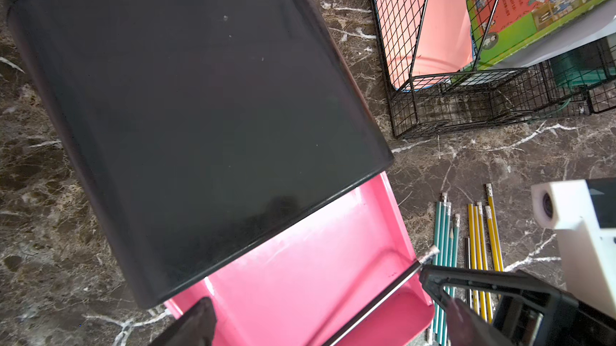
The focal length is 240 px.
Operator: Which vertical way does the arm shift, in its camera's picture, to aim straight at the rack at (583, 83)?
Robot: Up
Operator: Approach-axis distance from fingertips to the rack at (583, 83), please.
Robot: About 25.0 cm
Operator: hmm, the rack at (583, 83)... left of my hand or right?
Robot: Right
